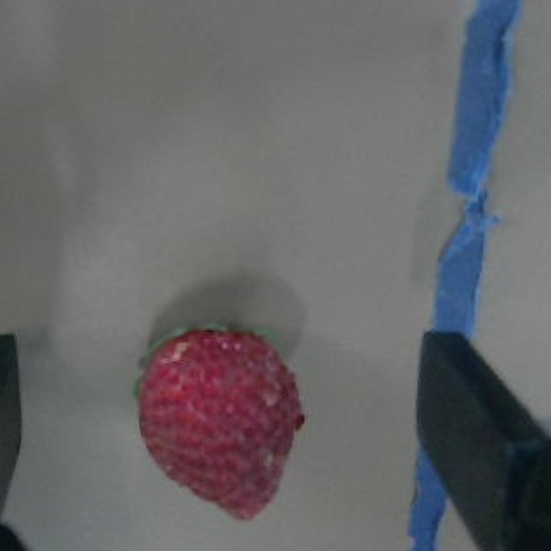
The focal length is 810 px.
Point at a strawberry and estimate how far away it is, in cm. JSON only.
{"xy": [221, 416], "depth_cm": 14.3}
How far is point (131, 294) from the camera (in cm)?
15.6
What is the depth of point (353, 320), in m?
0.17
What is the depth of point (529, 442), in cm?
11.1
